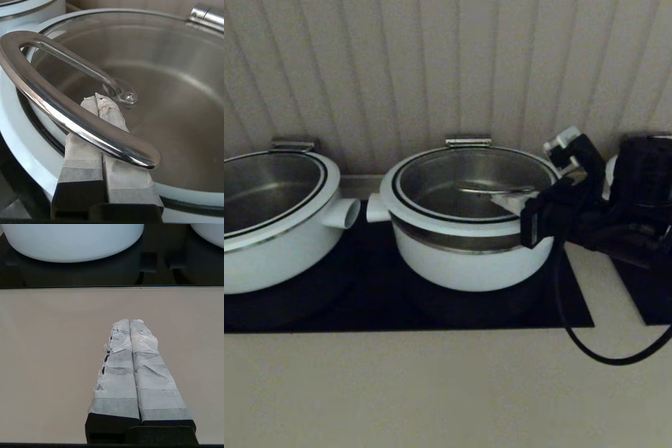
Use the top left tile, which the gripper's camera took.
Q1. Point (134, 66) to point (218, 17), how far?
[A] 21.4 centimeters
[B] 31.1 centimeters
[C] 14.7 centimeters
[D] 45.1 centimeters
A1. C

Q2. Tell me which of point (134, 66) and point (222, 147) sits nearer to the lens.
[A] point (134, 66)
[B] point (222, 147)
A2. B

Q3. Who's closer to the camera, point (162, 106) or point (36, 197)?
[A] point (36, 197)
[B] point (162, 106)
A3. A

Q4. Is the separation between point (218, 17) and the camera under 20 centimeters?
[A] No
[B] Yes
A4. A

Q5. Checking: how far is point (144, 67) from point (187, 18)?
[A] 6.8 centimeters
[B] 11.0 centimeters
A5. B

Q6. What's the camera depth reading for point (144, 67)?
[A] 38.5 centimeters
[B] 101.9 centimeters
[C] 165.8 centimeters
[D] 62.6 centimeters
A6. A

